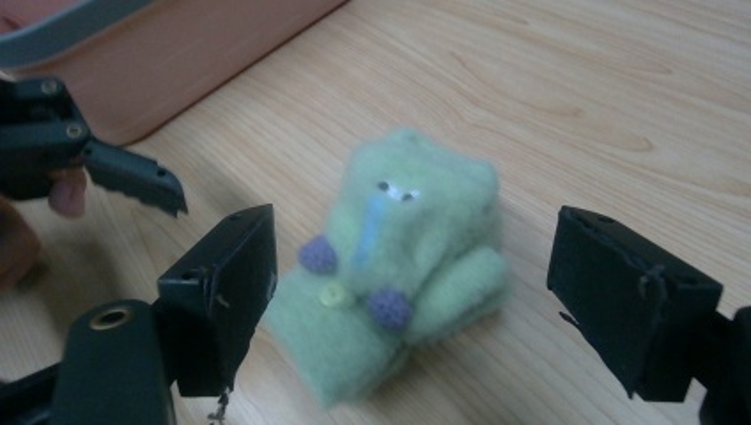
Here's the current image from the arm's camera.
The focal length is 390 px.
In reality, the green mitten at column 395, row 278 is 7.4 centimeters wide.
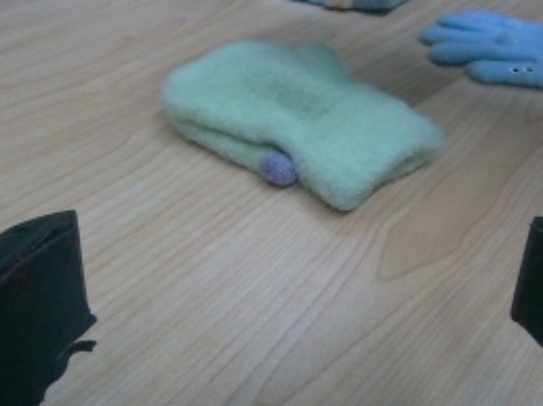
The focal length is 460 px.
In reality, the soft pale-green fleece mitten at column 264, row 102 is 10.6 centimeters wide.
